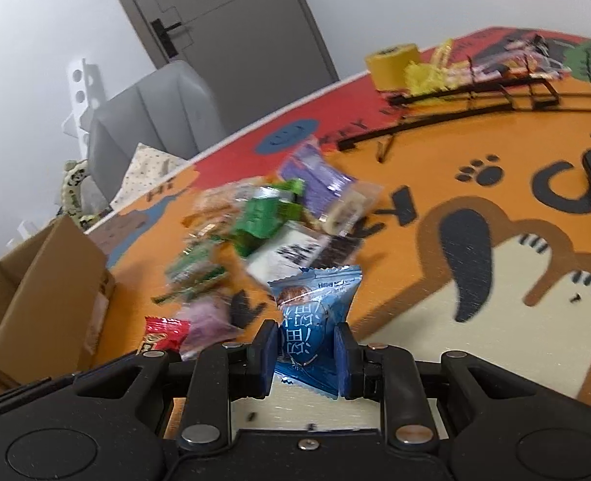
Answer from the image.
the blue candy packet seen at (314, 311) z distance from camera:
14 cm.
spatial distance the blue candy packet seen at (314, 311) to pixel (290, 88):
197 cm.
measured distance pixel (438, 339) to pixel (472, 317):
2 cm.
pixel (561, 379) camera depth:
13 cm.
